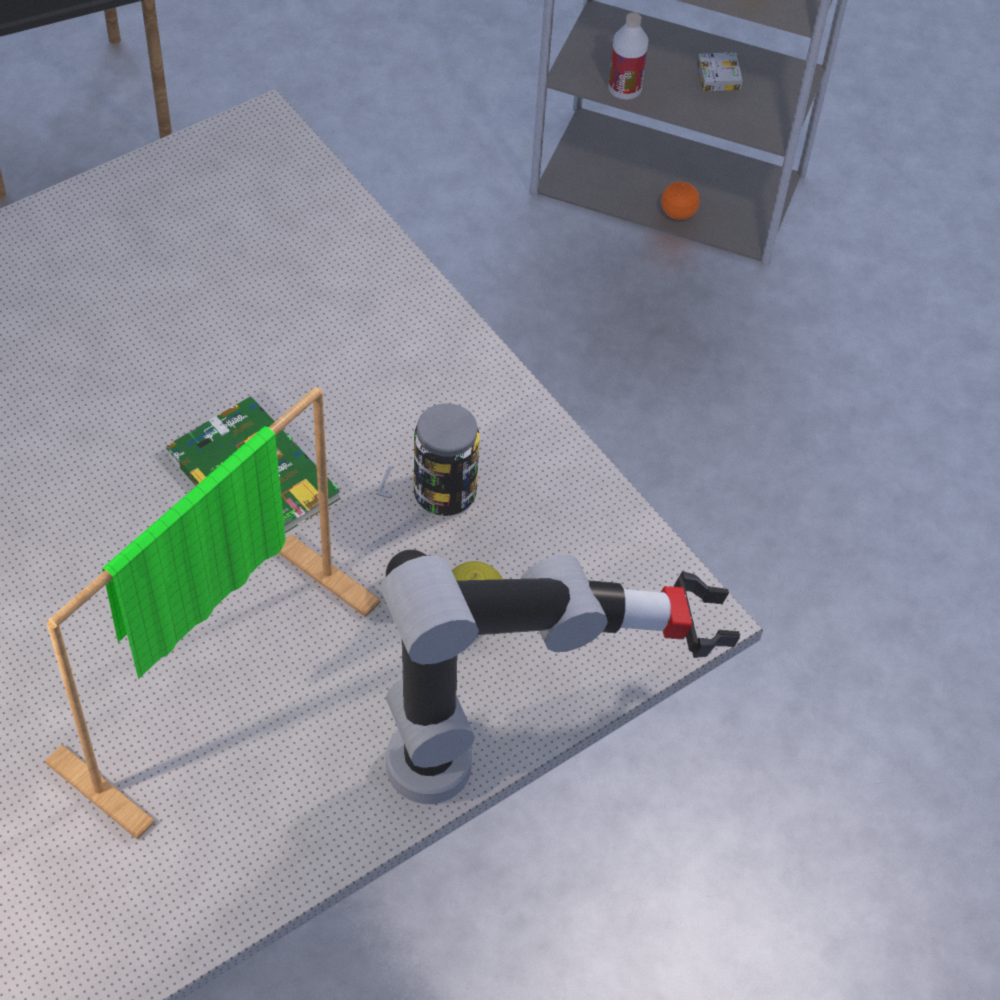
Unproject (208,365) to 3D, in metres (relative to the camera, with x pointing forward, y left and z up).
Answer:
(2.776, 0.418, 0.193)

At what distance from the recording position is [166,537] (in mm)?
2135

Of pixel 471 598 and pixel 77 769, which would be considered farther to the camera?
pixel 77 769

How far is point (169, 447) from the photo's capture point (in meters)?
2.666

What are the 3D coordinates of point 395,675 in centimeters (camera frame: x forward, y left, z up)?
(249.3, 13.5, -22.6)

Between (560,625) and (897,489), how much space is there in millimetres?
1707

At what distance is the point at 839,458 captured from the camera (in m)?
3.873

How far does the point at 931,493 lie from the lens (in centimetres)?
383.2

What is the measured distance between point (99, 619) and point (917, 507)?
73.51 inches

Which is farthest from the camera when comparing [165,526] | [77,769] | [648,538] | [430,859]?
[430,859]

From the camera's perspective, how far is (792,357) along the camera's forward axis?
13.192 feet

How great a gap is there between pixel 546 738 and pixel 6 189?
7.559 feet

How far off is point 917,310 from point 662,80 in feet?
2.387

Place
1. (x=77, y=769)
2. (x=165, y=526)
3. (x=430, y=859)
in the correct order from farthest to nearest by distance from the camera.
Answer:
(x=430, y=859) > (x=77, y=769) > (x=165, y=526)

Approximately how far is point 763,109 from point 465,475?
1.716 metres

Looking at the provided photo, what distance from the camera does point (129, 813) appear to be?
2.351 metres

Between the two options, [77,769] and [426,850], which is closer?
[77,769]

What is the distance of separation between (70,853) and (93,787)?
0.272 ft

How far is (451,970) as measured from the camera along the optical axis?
10.560 ft

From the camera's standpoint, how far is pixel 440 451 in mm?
2522

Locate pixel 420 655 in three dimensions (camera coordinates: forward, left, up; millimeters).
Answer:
(2096, 86, -168)

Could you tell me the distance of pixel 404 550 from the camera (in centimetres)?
254.1

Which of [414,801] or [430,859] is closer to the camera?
[414,801]
